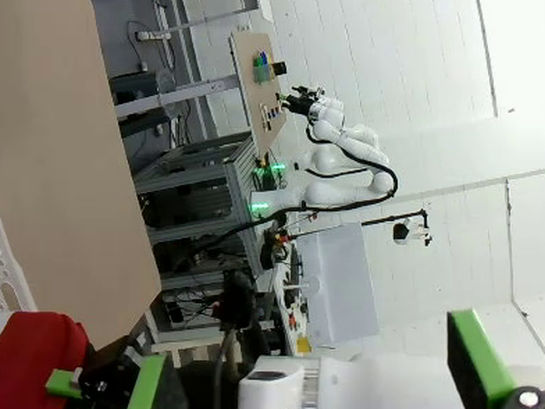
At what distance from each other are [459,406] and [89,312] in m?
0.577

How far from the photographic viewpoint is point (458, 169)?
13.745 feet

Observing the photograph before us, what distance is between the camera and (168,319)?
2.982 meters

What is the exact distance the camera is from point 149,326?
279.3 cm

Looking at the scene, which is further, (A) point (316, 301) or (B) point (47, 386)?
(A) point (316, 301)

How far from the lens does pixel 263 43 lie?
9.824 feet

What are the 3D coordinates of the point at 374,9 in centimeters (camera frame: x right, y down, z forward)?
(82.6, -159.9, 386.5)

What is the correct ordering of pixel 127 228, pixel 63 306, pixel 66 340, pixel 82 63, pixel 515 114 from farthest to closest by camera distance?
1. pixel 515 114
2. pixel 127 228
3. pixel 82 63
4. pixel 63 306
5. pixel 66 340

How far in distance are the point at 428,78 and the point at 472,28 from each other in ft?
1.865

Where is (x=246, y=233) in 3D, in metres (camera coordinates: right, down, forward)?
(-0.128, 0.141, 2.502)

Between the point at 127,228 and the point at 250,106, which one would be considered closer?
the point at 127,228

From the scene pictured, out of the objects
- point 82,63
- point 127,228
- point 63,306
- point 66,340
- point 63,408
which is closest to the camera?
point 63,408

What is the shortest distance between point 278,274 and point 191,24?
2.327 m

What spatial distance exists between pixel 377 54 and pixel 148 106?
91.97 inches

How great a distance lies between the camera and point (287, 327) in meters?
2.310

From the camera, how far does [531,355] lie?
365.1cm

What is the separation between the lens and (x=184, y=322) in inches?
116.49

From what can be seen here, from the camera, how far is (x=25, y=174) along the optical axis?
621 mm

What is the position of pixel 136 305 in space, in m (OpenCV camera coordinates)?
(-0.245, 0.182, 0.879)

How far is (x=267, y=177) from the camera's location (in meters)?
2.812

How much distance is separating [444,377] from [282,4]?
4046mm

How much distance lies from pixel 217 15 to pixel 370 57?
1316 millimetres

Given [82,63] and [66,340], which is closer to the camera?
[66,340]
